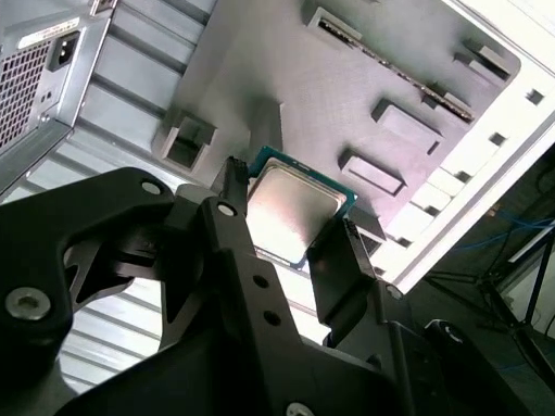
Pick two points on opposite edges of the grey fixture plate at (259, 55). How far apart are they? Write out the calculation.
Actual size ≈ 19.8 cm
Edges: (194, 55), (454, 116)
Apparent size = √((454 - 194)² + (116 - 55)²) = 267 px
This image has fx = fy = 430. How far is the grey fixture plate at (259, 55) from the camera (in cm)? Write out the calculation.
Depth = focal length · actual size / apparent size = 430 · 19.8 / 267 = 31.9 cm
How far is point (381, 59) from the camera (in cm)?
29.8
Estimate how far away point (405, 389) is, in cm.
8.1
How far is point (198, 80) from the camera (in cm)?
32.8
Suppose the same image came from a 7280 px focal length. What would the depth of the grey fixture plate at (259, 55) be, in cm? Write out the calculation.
Depth = focal length · actual size / apparent size = 7280 · 19.8 / 267 = 539.9 cm
